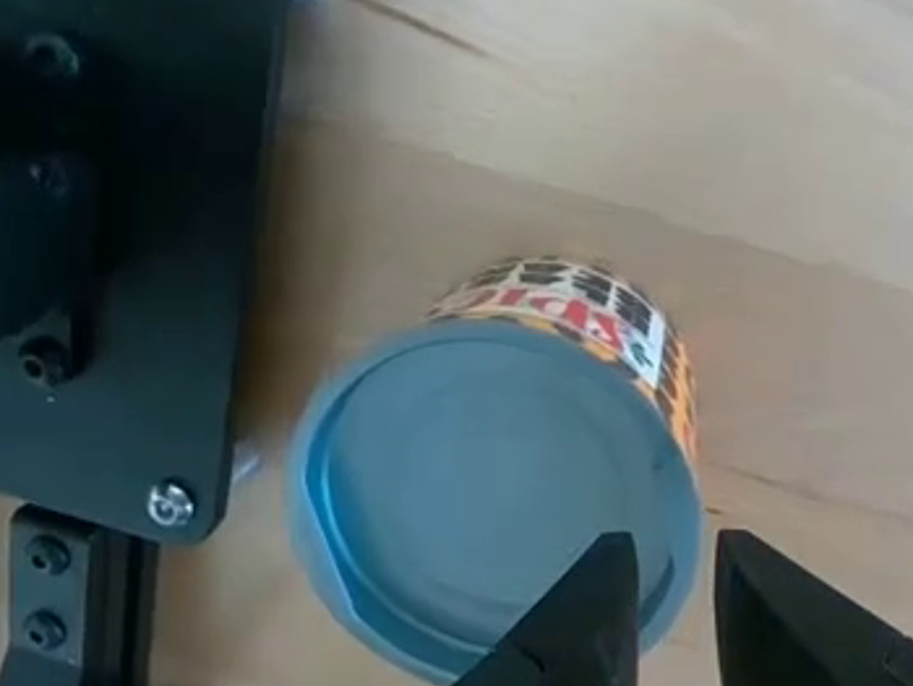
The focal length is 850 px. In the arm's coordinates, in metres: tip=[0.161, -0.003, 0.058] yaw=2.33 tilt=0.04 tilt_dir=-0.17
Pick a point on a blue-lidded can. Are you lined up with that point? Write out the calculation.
Blue-lidded can: pixel (489, 502)
Where the gripper would land: (658, 510)
Error right in the picture ≈ -0.025 m
Error up in the picture ≈ -0.002 m
Picture right, in the arm's axes = (cos(yaw), sin(yaw)) = (cos(2.33), sin(2.33)) = (-0.688, 0.725)
Picture up, in the arm's axes = (-sin(yaw), cos(yaw)) = (-0.725, -0.688)
Move = error right × picture right + error up × picture up = -0.025 × (-0.688, 0.725) + (-0.002) × (-0.725, -0.688) = (0.019, -0.017) m
Target = tip + move = (0.161, -0.003) + (0.019, -0.017) = (0.180, -0.020) m
Length of the move = √(0.019² + (-0.017)²) = 0.025 m
Lined up (within 0.02 m)? 0.025 ≥ 0.02, so no
